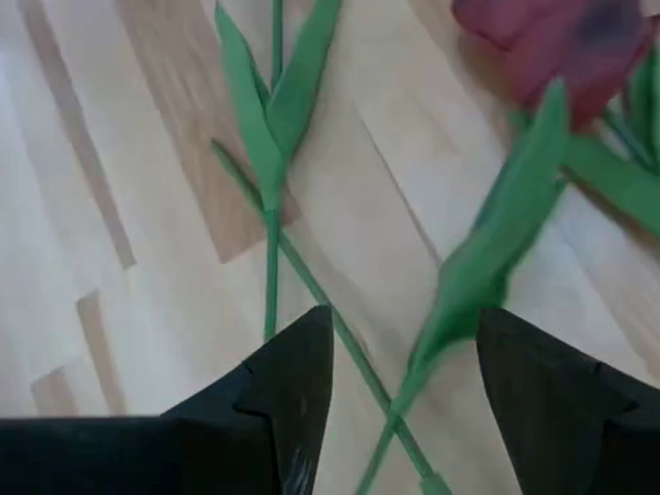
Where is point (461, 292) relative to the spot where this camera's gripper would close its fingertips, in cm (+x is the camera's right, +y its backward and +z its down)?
(2.5, -3.9, -0.4)

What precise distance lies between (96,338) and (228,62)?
15.4cm

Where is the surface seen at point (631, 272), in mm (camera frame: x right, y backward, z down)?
(106, -148, 9)

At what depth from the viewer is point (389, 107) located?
0.191 m

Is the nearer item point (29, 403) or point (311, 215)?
point (311, 215)

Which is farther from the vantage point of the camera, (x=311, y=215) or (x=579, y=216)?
(x=311, y=215)

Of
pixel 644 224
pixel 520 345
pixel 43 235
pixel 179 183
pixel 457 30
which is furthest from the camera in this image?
pixel 43 235

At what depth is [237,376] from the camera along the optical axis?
0.229 feet

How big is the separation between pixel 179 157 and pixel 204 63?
0.166 ft

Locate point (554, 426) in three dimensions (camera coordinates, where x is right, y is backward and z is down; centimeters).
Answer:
(3.6, -6.8, 2.9)

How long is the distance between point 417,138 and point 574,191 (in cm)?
6.5

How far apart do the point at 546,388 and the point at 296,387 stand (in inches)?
1.60

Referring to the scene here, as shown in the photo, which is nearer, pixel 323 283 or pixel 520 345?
pixel 520 345

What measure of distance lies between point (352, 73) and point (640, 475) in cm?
18.5

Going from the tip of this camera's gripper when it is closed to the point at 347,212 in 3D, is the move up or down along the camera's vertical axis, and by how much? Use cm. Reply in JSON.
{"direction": "up", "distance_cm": 3.4}

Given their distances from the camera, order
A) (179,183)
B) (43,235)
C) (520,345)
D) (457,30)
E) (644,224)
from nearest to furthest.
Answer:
(520,345) → (644,224) → (457,30) → (179,183) → (43,235)

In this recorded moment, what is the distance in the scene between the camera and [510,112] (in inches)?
6.71

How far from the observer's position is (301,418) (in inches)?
2.90

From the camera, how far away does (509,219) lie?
0.446 ft

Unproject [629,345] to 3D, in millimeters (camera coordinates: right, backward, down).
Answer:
(103, -145, 34)

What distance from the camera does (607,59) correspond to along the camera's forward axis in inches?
4.83

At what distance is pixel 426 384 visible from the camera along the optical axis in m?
0.170

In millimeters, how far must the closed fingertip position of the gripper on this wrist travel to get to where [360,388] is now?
82

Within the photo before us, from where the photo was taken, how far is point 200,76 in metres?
0.238

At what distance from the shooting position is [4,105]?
0.299m

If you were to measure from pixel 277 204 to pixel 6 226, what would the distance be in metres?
0.194

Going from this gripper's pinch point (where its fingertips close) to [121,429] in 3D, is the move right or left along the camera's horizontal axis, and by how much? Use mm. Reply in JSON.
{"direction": "left", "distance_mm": 35}
